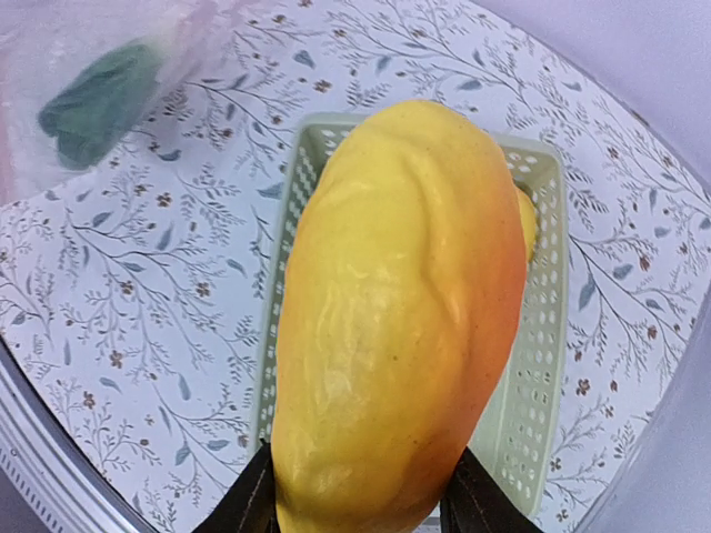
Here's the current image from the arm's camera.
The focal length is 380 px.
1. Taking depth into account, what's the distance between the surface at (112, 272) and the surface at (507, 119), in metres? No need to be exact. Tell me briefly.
~0.44 meters
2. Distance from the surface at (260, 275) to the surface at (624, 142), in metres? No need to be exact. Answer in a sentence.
They're about 0.42 meters apart.
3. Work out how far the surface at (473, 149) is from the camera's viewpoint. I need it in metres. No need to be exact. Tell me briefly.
Around 0.08 meters.
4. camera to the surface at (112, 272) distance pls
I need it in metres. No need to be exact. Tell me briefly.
Close to 0.33 meters.
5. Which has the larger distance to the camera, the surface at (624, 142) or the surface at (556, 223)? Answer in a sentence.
The farther one is the surface at (624, 142).
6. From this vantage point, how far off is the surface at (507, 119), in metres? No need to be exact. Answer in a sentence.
I'd estimate 0.35 meters.
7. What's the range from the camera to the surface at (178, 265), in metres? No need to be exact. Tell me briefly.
Looks like 0.33 meters.
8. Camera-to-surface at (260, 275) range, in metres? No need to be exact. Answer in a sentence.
Its depth is about 0.33 meters.
